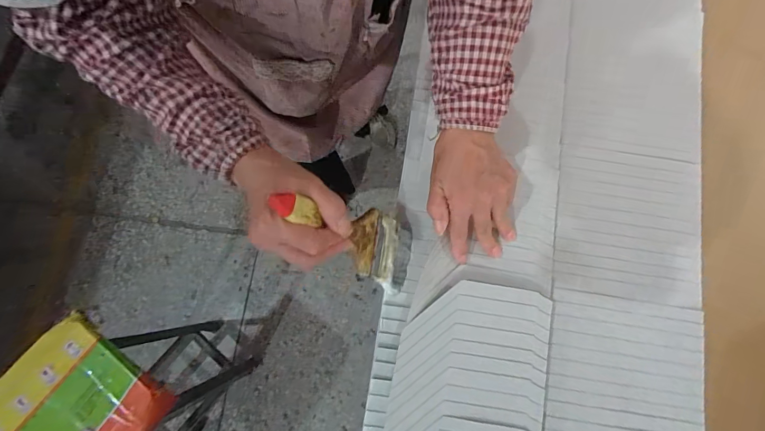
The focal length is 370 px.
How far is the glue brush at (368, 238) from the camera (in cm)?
36.1
